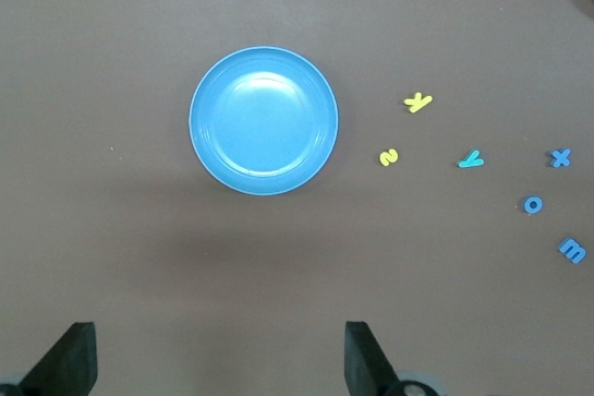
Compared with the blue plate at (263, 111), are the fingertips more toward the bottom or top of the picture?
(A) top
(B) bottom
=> B
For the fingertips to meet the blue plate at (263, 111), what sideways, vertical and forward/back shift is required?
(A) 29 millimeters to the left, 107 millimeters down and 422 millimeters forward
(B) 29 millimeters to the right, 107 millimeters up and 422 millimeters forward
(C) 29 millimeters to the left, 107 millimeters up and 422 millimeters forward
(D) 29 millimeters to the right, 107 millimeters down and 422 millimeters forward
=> B
